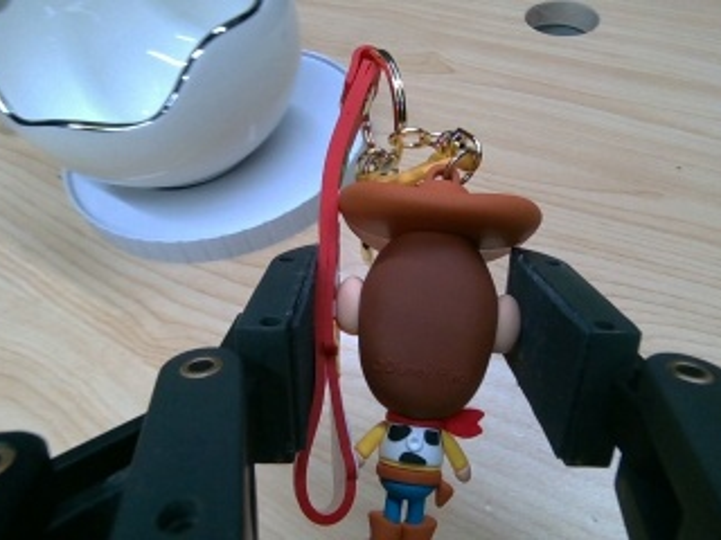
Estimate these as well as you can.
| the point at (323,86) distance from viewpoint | 0.288 m. |
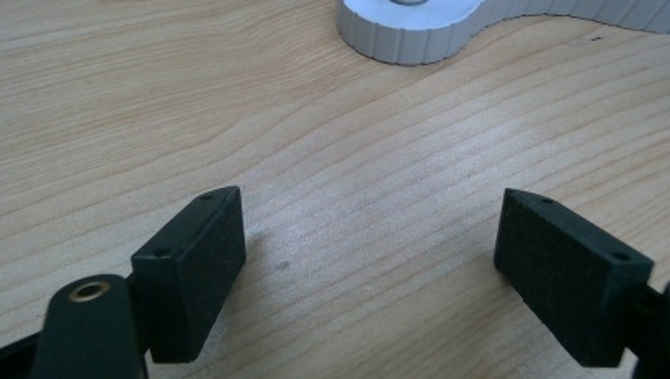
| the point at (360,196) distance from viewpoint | 0.111 m. |
